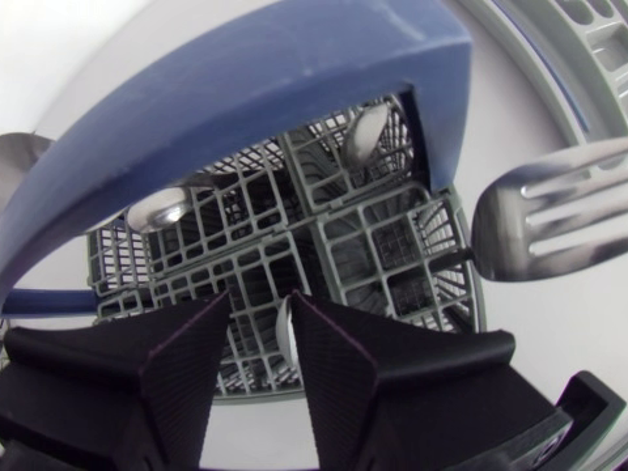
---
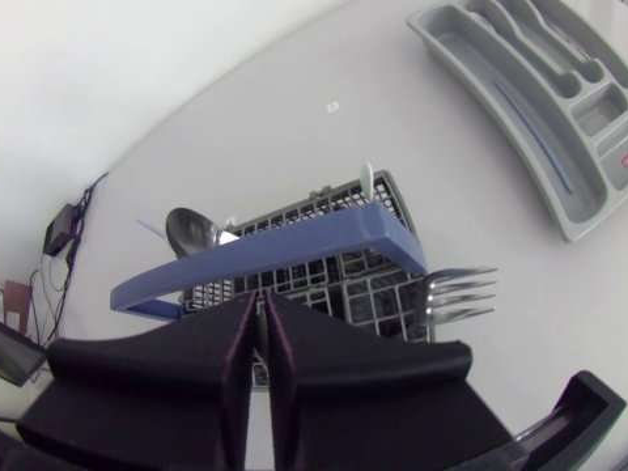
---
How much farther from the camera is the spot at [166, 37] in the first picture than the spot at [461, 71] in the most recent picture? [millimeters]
55 millimeters

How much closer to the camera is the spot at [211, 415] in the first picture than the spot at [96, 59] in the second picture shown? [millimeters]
168 millimeters

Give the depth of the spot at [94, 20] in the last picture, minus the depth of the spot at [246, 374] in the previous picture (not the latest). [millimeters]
221 millimeters

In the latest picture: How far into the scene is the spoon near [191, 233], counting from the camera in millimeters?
Around 157 millimeters

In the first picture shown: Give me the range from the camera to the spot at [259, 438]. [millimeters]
Around 247 millimeters

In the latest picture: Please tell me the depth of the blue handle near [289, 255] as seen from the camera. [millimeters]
Around 124 millimeters

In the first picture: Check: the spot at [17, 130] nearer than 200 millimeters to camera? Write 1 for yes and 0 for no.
0

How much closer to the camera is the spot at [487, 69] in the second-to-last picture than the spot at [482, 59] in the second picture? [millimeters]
113 millimeters

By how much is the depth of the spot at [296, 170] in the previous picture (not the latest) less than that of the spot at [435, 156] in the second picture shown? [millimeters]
205 millimeters

